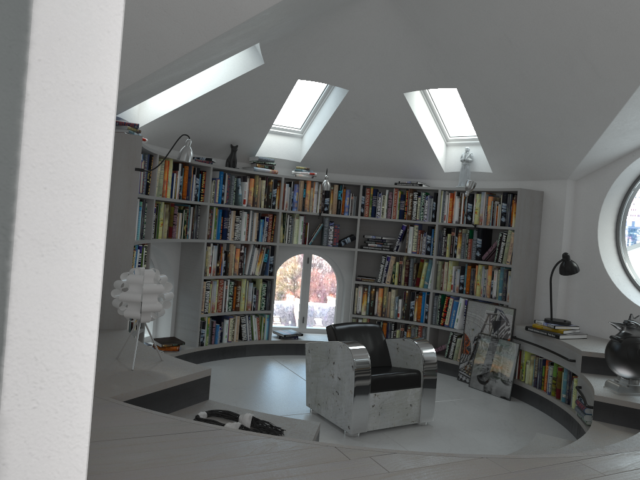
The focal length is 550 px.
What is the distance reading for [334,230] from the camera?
255 inches

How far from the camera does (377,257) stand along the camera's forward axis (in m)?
6.76

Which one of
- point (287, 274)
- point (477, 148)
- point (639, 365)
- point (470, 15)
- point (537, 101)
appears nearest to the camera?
point (639, 365)

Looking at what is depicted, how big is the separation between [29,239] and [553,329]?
4.84 m

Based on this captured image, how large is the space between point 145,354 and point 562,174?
4223mm

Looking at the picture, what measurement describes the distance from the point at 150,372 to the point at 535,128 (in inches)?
155

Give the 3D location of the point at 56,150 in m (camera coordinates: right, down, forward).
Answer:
(-0.50, -0.14, 1.06)

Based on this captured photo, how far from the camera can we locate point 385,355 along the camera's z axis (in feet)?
15.4

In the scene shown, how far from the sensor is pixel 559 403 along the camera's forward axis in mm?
4781

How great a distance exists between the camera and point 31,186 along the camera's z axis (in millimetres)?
1043

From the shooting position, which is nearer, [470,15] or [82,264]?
[82,264]

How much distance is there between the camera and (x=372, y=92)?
5656mm

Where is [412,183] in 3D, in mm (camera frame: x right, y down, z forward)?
(1062, -460, 6384)

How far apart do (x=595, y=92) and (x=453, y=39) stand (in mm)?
1214

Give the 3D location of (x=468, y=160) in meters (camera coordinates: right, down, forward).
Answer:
(1.64, -0.70, 6.11)

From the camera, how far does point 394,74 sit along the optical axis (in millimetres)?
5406

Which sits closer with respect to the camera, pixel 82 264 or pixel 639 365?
pixel 82 264

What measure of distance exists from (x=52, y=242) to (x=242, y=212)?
5.09 meters

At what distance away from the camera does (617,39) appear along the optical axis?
3.74 meters

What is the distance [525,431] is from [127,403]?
336 centimetres

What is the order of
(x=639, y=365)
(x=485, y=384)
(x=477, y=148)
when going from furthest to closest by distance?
(x=477, y=148), (x=485, y=384), (x=639, y=365)

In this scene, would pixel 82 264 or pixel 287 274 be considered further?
pixel 287 274

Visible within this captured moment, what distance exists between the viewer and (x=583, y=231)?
5394 millimetres
